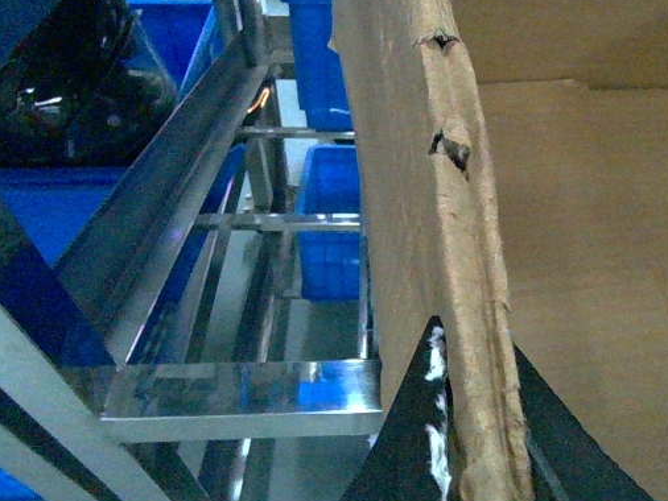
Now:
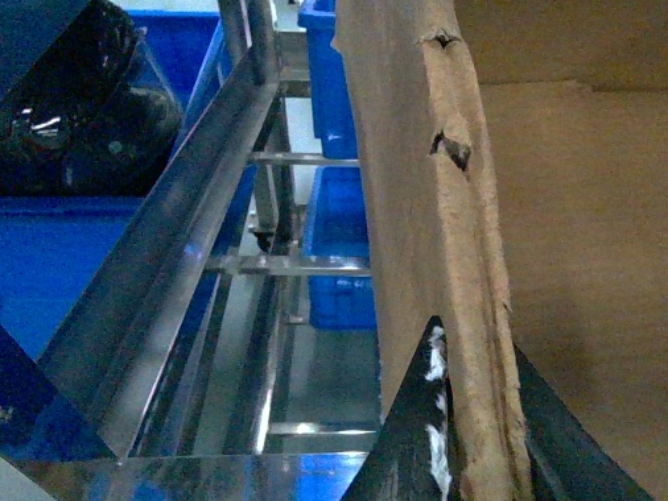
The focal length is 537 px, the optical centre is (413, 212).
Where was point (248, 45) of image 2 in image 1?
[239, 29]
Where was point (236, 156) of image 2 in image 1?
[227, 130]
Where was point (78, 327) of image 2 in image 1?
[81, 264]
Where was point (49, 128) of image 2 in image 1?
[51, 105]
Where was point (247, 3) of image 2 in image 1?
out of view
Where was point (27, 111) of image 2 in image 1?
[30, 90]
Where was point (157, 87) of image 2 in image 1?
[153, 68]
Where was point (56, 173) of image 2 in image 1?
[58, 146]
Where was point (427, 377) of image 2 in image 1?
on the gripper
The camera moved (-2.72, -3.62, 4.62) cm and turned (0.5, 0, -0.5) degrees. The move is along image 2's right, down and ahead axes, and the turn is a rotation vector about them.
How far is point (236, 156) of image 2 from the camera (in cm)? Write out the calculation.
Same point in image 1: (227, 130)
Lens distortion: small
With the camera's turn undone = (227, 130) rotated by (-0.5, 0, 0.5) degrees = (228, 133)
Shift in y = 133 - 156 = -23 px
Pixels from centre = 133 - 212 = -79 px
Depth = (focal length * move down - pixels from centre * move ahead) / shift = (537 * (-3.62) - (-79) * 4.62) / (-23) = (-1943.94 - (-364.98)) / (-23) = -1578.96 / (-23) = 68.7 cm
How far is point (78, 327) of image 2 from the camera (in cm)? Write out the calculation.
Same point in image 1: (81, 264)
Lens distortion: small
With the camera's turn undone = (81, 264) rotated by (-0.5, 0, 0.5) degrees = (80, 266)
Shift in y = 266 - 327 = -61 px
Pixels from centre = 266 - 212 = 54 px
Depth = (focal length * move down - pixels from centre * move ahead) / shift = (537 * (-3.62) - 54 * 4.62) / (-61) = (-1943.94 - 249.48) / (-61) = -2193.42 / (-61) = 36.0 cm
